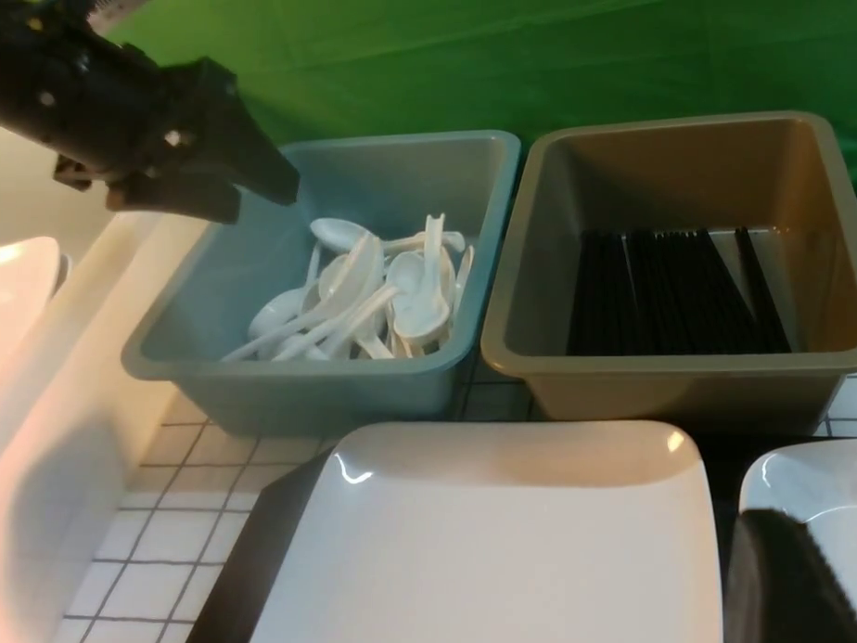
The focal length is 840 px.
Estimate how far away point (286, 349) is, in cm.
59.1
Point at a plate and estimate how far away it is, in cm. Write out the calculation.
Pixel: (505, 544)
Edge pixels: (291, 544), (716, 544)
Apparent span = 716 - 291 = 425 px
True span: about 24.3 cm
Depth = focal length * true span / apparent span = 840 * 24.3 / 425 = 48.0 cm
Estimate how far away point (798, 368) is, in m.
0.445
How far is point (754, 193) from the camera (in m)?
0.696
